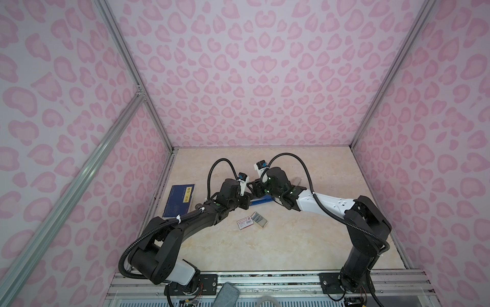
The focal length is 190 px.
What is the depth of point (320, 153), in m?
1.209
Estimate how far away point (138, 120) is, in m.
0.938
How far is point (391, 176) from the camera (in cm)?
96.0
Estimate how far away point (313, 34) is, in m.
0.799
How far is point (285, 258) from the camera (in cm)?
81.4
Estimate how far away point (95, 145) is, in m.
0.685
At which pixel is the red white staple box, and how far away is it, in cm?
(243, 223), 89.9 cm
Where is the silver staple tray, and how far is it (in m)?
(256, 216), 0.927 m
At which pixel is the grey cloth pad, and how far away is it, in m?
(228, 291), 0.705 m
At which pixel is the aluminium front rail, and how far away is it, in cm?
(413, 283), 76.9 cm
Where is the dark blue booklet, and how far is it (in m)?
(179, 200), 0.974 m
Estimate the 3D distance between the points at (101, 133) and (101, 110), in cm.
8.4
